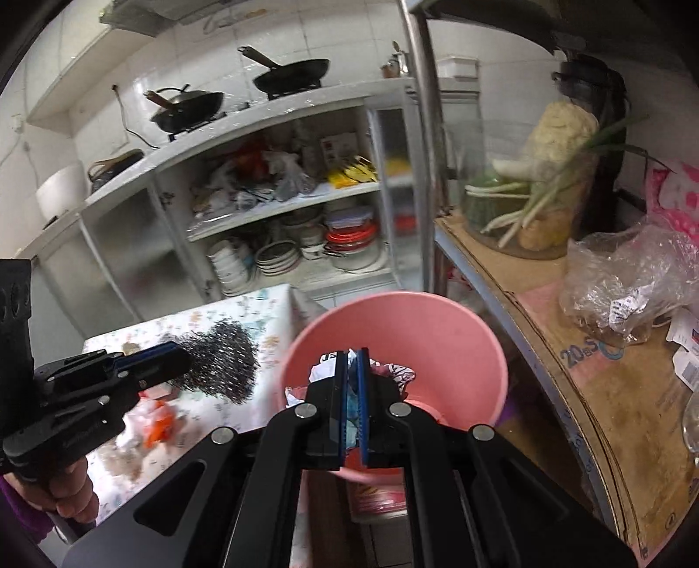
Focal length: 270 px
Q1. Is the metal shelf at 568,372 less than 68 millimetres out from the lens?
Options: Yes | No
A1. No

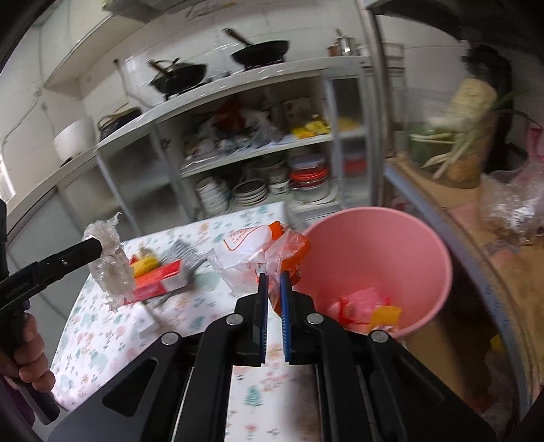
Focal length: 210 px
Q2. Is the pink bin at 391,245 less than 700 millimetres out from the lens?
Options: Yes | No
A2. Yes

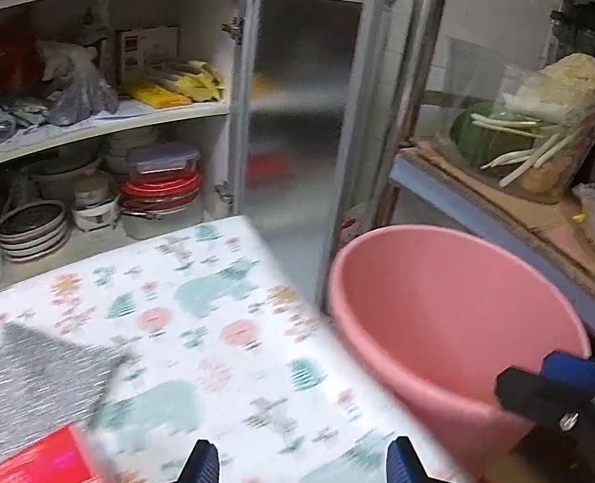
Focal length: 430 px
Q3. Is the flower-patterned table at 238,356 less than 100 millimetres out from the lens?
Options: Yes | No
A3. No

